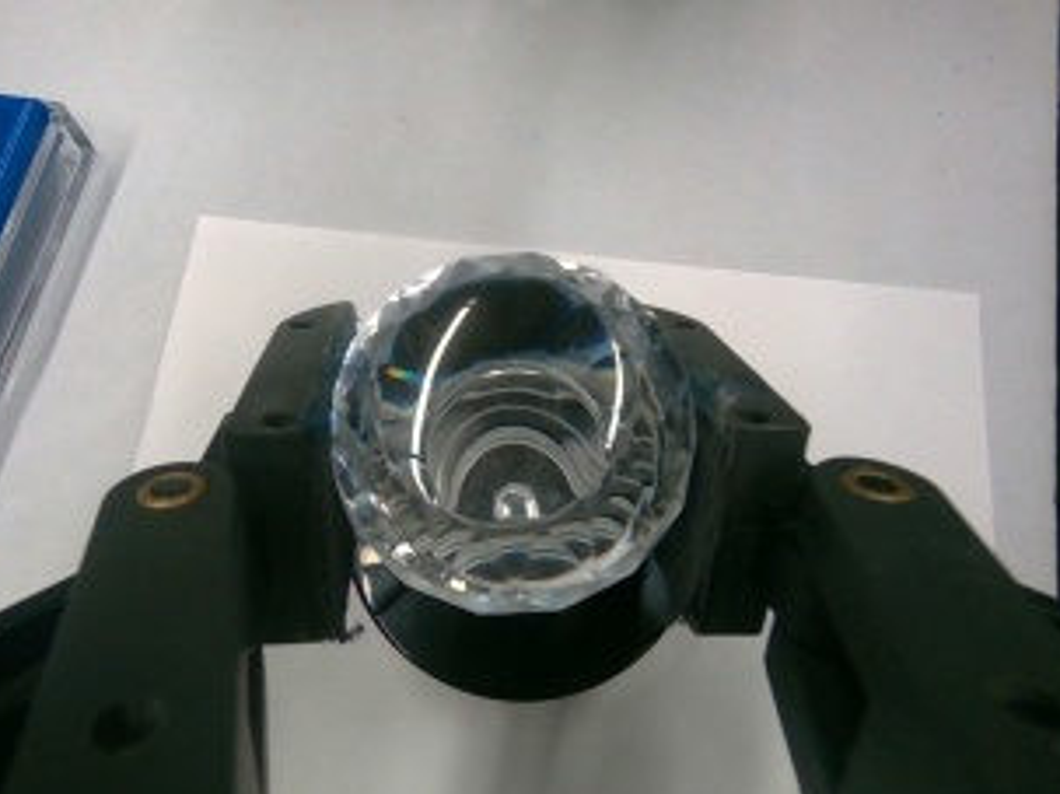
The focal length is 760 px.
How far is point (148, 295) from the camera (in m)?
0.148
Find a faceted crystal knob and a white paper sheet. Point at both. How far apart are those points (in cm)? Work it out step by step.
Faceted crystal knob: pixel (516, 428), depth: about 9.9 cm
White paper sheet: pixel (645, 760), depth: about 11.7 cm
Offset across the image: about 5.6 cm
Depth offset = 11.7 - 9.9 = 1.8 cm
Straight-line distance = sqrt(offset across the image^2 + depth offset^2) = sqrt(5.6^2 + 1.8^2) = 5.9 cm
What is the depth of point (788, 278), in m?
0.139
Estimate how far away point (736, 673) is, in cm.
12.0
